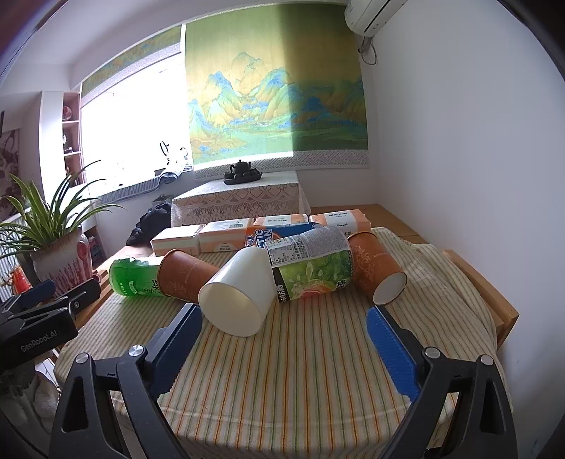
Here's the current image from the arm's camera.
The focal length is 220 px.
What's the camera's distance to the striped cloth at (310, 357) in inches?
7.7 inches
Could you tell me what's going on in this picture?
A robot gripper with blue-padded fingers faces a table with a striped cloth, where cups, a can, a bottle and several boxes are gathered in front of a window with a landscape-painted blind.
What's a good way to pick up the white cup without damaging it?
Grip it gently around its sides so that it doesn't get crushed.
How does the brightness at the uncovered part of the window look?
Overexposed, almost pure white
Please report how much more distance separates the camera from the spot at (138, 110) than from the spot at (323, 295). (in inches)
54.7 inches
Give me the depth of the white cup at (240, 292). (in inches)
7.8 inches
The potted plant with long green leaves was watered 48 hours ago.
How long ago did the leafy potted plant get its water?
48 hours ago
